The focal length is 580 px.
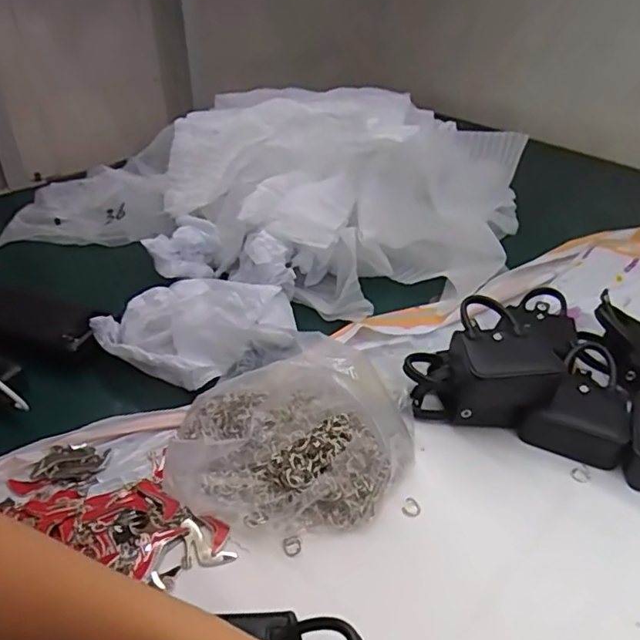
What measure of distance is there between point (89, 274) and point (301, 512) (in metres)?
0.59

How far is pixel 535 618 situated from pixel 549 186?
0.87 metres

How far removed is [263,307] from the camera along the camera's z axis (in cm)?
55.2

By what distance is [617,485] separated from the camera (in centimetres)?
42.6

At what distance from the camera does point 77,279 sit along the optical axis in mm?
868

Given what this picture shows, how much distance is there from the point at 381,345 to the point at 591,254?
294 millimetres

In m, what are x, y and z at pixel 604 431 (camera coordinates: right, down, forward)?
(0.211, 0.083, 0.421)

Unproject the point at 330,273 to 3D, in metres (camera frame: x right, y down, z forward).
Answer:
(0.012, -0.054, 0.674)

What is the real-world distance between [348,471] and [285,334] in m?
0.16

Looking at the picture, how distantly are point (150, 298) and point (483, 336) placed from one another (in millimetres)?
314

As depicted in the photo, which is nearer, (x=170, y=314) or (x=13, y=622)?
(x=13, y=622)

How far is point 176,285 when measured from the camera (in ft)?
2.04

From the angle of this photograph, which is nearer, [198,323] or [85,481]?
[85,481]

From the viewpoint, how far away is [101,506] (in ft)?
1.34

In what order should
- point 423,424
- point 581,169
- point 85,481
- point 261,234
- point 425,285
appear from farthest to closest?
point 581,169, point 425,285, point 261,234, point 423,424, point 85,481

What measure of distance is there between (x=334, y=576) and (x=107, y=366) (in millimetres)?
300

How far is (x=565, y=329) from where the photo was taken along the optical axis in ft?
1.80

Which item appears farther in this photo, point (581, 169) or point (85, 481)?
point (581, 169)

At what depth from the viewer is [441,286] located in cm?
66.1

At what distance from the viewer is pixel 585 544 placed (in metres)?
0.38

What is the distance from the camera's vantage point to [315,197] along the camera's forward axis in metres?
0.59

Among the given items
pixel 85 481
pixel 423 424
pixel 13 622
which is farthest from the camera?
pixel 423 424

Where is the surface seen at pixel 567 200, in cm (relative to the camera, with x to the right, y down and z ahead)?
(45.1, -21.9, 104.5)
